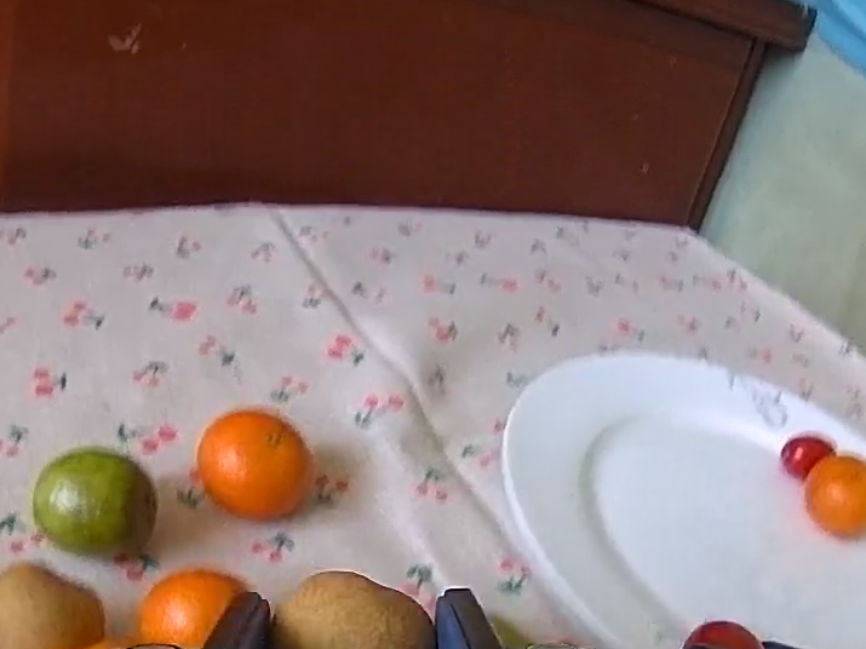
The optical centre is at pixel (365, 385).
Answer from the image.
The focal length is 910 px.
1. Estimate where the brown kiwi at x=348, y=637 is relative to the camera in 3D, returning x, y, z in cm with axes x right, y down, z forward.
(-0.2, 3.7, 13.7)
